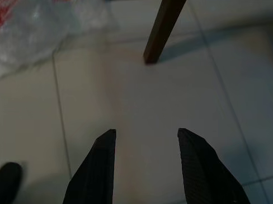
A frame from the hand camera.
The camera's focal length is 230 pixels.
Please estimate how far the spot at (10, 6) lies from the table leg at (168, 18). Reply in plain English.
The distance separating the spot at (10, 6) and the table leg at (168, 18) is roughly 16.8in.
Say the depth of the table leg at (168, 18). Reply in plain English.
In this image, the depth of the table leg at (168, 18) is roughly 24.7in.
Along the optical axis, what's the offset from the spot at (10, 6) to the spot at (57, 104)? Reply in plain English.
Behind the spot at (10, 6), at a greater camera distance, sits the spot at (57, 104), by 4.0in.
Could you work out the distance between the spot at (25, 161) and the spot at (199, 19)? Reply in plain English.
distance from the spot at (25, 161) to the spot at (199, 19) is roughly 31.6in
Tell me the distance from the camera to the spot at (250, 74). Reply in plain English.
Measured from the camera, the spot at (250, 74) is 34.7in away.
